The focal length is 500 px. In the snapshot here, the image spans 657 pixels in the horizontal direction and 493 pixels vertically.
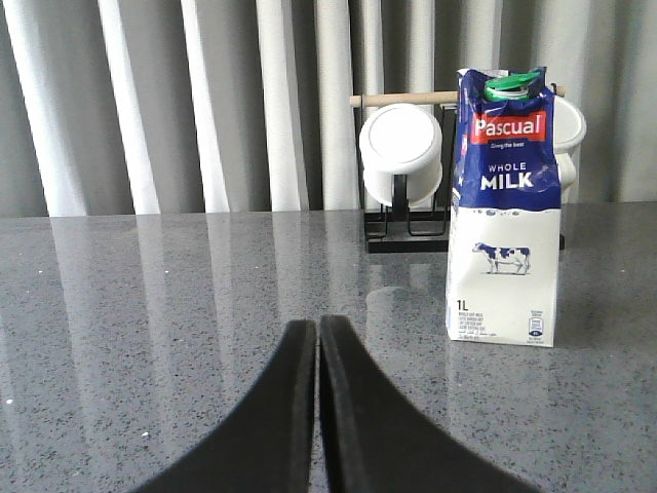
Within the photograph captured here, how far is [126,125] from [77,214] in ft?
0.58

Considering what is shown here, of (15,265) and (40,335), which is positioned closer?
(40,335)

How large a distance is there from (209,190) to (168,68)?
0.19m

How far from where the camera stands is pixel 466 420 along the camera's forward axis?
0.31 m

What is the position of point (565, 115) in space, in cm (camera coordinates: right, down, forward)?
(24.1, -11.1, 51.9)

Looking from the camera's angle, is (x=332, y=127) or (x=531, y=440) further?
(x=332, y=127)

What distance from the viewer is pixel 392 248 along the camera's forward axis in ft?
1.94

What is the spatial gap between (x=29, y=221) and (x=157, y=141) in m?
0.24

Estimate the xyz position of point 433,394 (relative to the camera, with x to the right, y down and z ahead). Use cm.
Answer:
(6.9, 11.2, 33.2)

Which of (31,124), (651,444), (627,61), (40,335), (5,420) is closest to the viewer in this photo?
(651,444)

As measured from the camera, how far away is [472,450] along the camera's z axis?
0.28 m

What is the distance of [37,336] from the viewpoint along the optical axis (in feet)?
1.43

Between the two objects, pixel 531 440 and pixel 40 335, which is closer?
pixel 531 440

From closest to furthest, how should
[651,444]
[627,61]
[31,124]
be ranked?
1. [651,444]
2. [627,61]
3. [31,124]

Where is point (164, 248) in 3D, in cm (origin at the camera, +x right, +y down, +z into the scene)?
(-21.1, 3.1, 64.7)

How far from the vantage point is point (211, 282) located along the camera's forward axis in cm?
53.0

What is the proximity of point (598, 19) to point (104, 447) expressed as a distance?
0.76 metres

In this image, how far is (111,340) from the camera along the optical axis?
423mm

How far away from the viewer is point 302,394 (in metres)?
0.08

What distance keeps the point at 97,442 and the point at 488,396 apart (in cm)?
24.5

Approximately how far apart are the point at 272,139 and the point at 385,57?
20.4cm

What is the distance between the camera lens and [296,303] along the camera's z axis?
0.47 m

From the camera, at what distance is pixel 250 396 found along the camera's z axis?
0.08m
